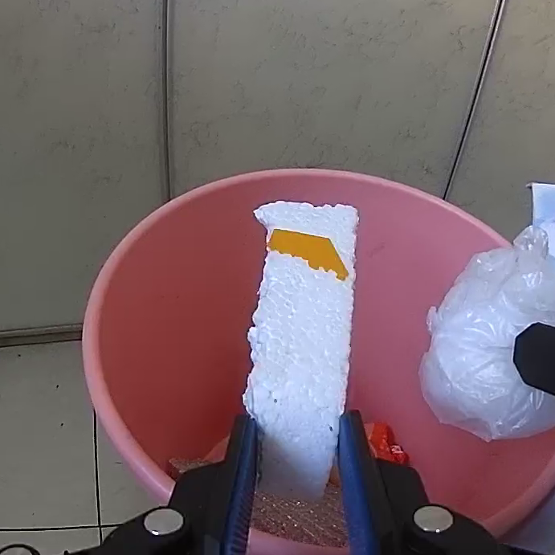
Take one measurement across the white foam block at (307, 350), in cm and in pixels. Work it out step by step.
True size ≈ 2.6 cm
Edges: (250, 347), (349, 353)
Apparent size = √((349 − 250)² + (353 − 347)²) = 99 px
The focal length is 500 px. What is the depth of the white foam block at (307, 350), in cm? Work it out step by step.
Distance from the camera = focal length × true size ÷ apparent size = 500 × 2.6 ÷ 99 = 13.1 cm
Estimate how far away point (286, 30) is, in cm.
47.5
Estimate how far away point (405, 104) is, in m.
0.574
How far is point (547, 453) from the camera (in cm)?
16.9
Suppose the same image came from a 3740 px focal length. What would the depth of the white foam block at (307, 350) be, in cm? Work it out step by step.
Distance from the camera = focal length × true size ÷ apparent size = 3740 × 2.6 ÷ 99 = 98.2 cm
